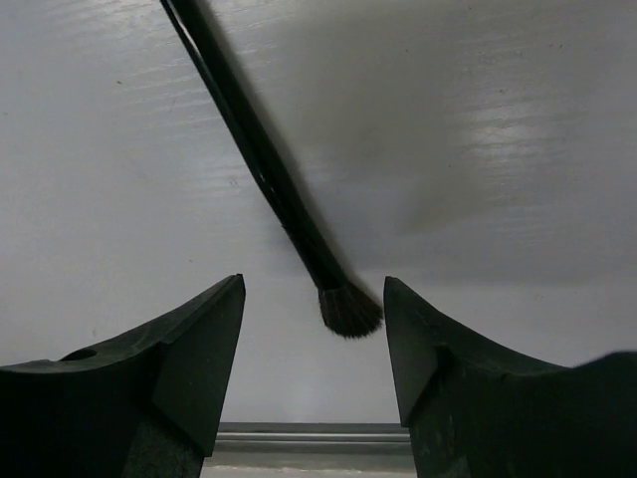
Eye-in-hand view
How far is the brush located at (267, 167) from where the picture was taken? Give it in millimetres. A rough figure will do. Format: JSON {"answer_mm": 138}
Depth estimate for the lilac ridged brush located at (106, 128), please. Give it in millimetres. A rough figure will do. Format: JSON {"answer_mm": null}
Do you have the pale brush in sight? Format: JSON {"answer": false}
